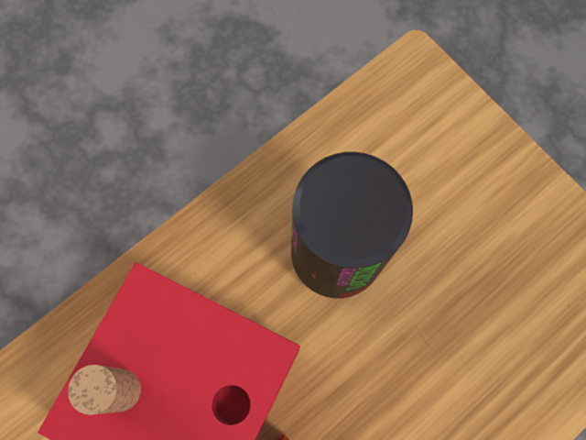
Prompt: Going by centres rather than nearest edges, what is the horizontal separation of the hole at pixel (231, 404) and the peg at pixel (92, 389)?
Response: 0.066 m.

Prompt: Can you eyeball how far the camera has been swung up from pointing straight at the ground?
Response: 15 deg.

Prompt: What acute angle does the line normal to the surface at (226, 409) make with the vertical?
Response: 0 deg.

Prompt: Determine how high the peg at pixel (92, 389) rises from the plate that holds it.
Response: 0.057 m.

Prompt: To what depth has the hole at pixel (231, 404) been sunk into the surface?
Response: 0.024 m.

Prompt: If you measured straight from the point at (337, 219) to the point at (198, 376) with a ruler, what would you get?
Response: 0.129 m.

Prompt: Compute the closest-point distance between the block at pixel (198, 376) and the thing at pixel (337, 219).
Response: 0.042 m.

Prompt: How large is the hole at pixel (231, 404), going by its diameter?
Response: 0.023 m.

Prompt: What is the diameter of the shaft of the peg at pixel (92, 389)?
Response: 0.024 m.

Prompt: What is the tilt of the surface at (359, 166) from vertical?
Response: 90 deg.

